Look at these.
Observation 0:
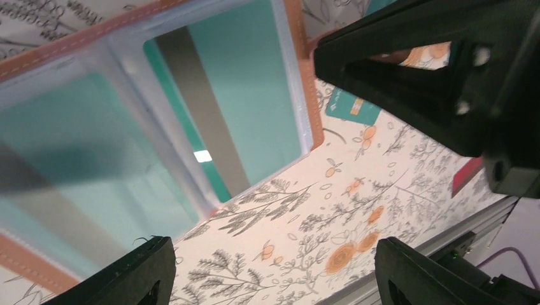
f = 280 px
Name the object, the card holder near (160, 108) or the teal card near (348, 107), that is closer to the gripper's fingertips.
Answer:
card holder
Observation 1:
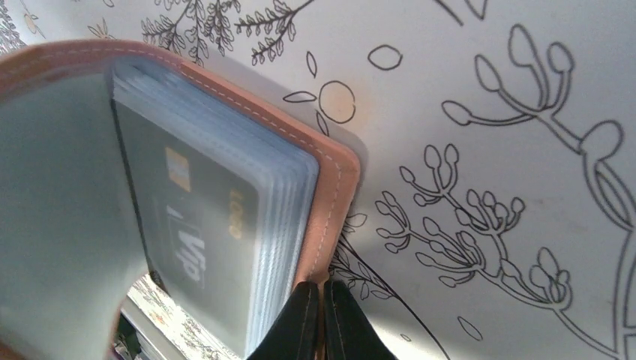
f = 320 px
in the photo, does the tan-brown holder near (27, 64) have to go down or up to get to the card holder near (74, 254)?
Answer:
down
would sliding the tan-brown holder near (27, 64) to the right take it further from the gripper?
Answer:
no
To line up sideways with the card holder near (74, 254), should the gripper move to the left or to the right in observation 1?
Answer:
left
